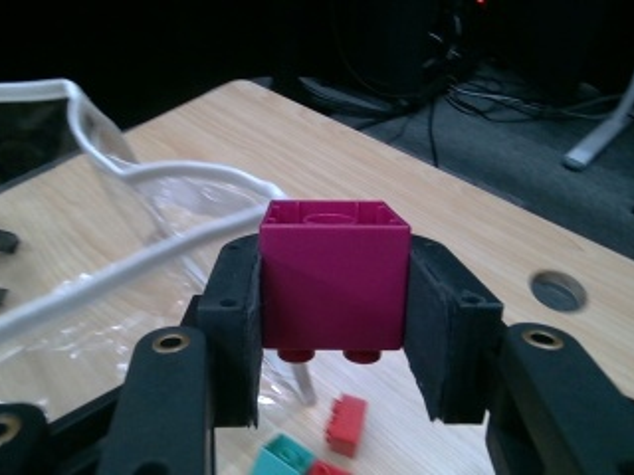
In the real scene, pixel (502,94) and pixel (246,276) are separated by 2.1 meters, point to point.
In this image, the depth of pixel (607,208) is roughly 1.4 meters.
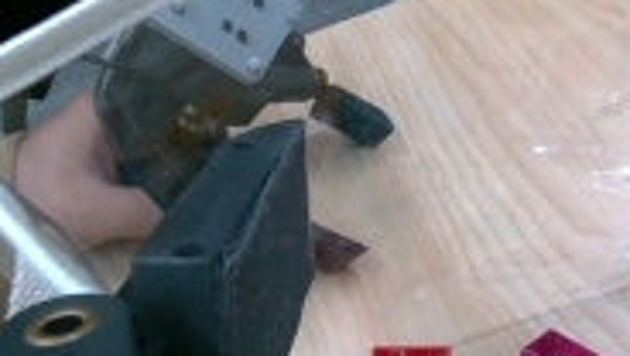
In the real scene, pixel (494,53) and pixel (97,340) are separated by 0.4 meters, point to point.
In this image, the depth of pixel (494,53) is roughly 0.4 meters.
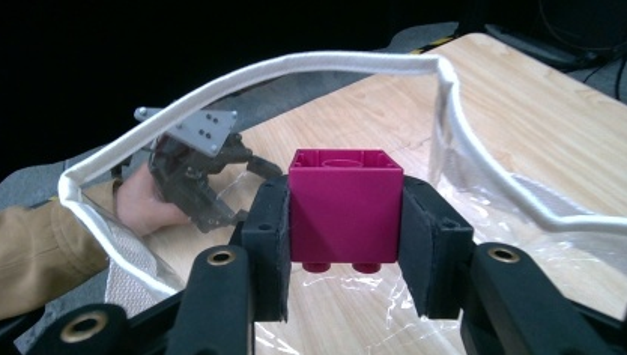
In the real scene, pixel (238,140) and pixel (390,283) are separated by 0.2 meters, point to point.
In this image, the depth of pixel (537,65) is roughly 0.5 meters.
